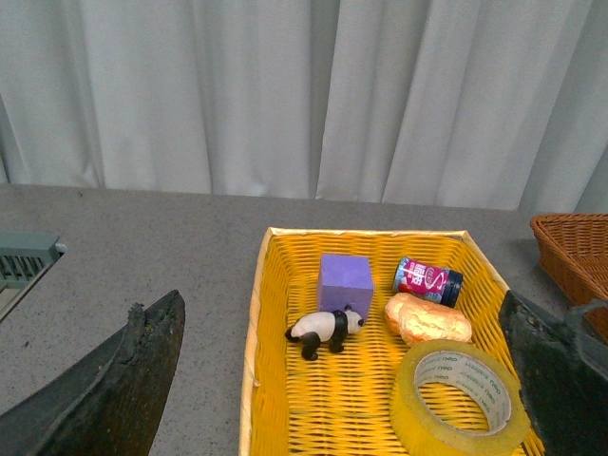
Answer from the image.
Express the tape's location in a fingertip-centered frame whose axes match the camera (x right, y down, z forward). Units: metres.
(0.138, 0.110, 0.271)
